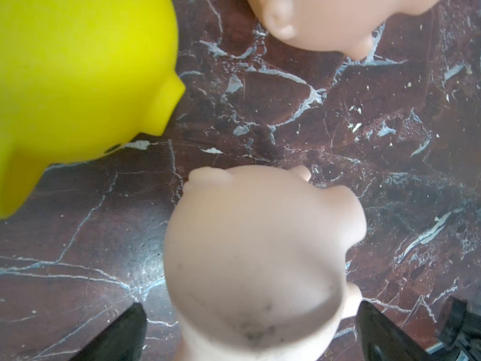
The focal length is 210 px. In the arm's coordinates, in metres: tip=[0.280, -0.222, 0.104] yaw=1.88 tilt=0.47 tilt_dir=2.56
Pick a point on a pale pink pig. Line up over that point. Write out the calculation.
Pale pink pig: at (259, 263)
Going straight down, the gripper lands at: (250, 310)
Error right in the picture ≈ 0.001 m
Error up in the picture ≈ 0.026 m
Picture right, in the arm's axes = (cos(yaw), sin(yaw)) = (cos(1.88), sin(1.88)) = (-0.304, 0.953)
Picture up, in the arm's axes = (-sin(yaw), cos(yaw)) = (-0.953, -0.304)
Move = error right × picture right + error up × picture up = 0.001 × (-0.304, 0.953) + 0.026 × (-0.953, -0.304) = (-0.025, -0.007) m
Target = tip + move = (0.280, -0.222) + (-0.025, -0.007) = (0.255, -0.229) m
Length of the move = √((-0.025)² + (-0.007)²) = 0.026 m
Lined up to begin with (within 0.02 m)? 0.026 ≥ 0.02, so no
